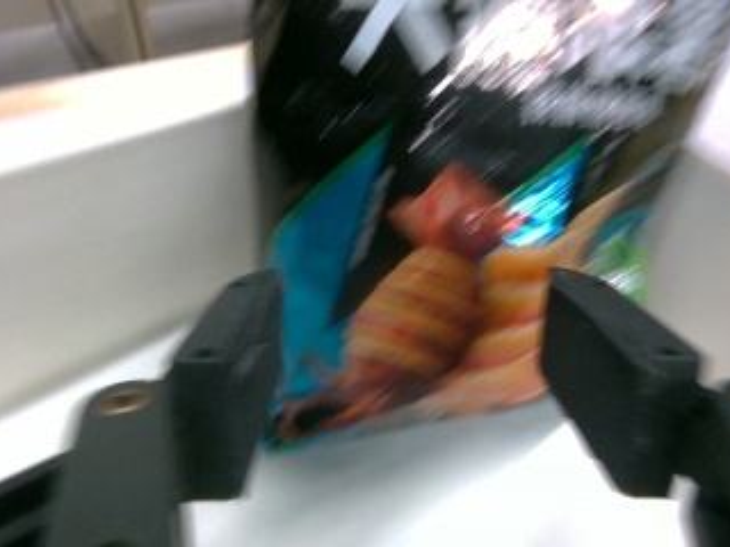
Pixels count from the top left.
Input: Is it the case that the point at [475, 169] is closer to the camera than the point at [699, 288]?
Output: yes
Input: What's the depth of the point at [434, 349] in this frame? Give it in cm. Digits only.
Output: 14.1
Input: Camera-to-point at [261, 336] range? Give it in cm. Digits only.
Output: 8.1
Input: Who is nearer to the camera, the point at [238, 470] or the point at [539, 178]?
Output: point at [238, 470]
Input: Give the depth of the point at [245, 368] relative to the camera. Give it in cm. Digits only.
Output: 7.4
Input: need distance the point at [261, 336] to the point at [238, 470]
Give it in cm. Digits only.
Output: 2.1
